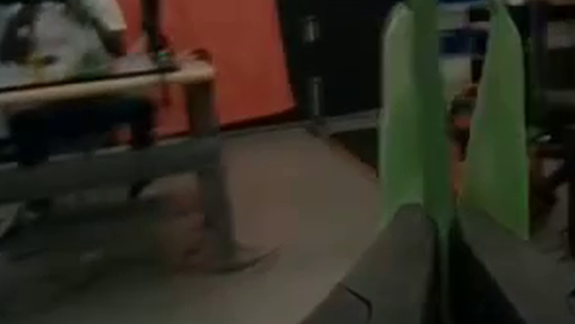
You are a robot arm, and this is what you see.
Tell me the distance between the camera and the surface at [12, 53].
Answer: 2.9 m
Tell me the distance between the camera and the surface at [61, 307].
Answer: 2.5 m
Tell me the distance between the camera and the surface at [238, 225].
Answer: 3.1 m
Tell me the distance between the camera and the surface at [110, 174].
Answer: 2.8 m
